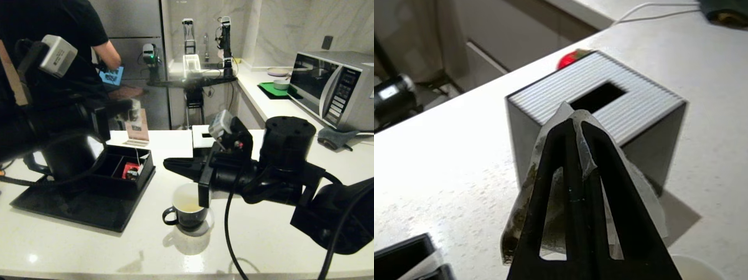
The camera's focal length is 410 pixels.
[request] Find the depth of the point at (462,260).
[reply] 0.454 m
[request] How far is it from the point at (573,175) over to the point at (392,242)?
[reply] 0.434 m
[request] i need the depth for the point at (590,48)
[reply] 0.744 m
[request] Please estimate how far the point at (747,56) lies from the point at (394,69).
[reply] 1.101 m
[request] What's the depth of the point at (573,175) in this frame?
[reply] 0.104 m
[request] How far is the point at (394,69) beyond the point at (681,214) as seen from the camera?
[reply] 0.871 m
[request] How far off is the point at (747,56) from whoever took this picture?
[reply] 0.715 m
